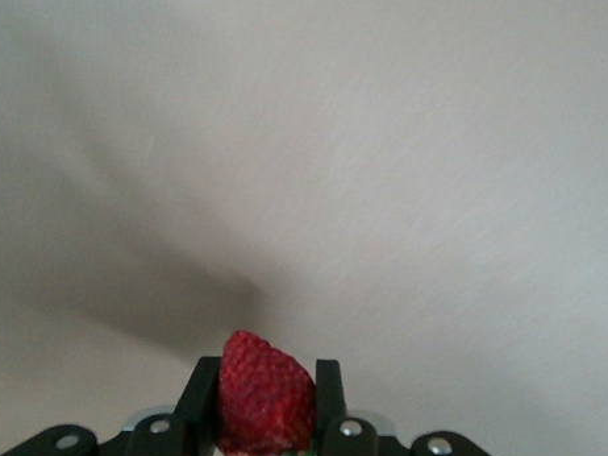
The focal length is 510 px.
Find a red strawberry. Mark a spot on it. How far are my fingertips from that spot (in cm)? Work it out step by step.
Where the fingertips would meet: pixel (268, 408), depth ≈ 16.4 cm
Red strawberry: pixel (266, 410), depth ≈ 12.9 cm
Ahead = object depth - fingertip depth = 12.9 - 16.4 = -3.5 cm
Right of the fingertips ≈ 0.2 cm
Down from the fingertips ≈ -1.3 cm
Total distance = √(ahead² + right² + down²) = √((-3.5)² + 0.2² + (-1.3)²) = 3.7 cm
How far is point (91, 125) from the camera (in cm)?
16.5
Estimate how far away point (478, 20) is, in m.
0.171
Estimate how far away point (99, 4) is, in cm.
15.9
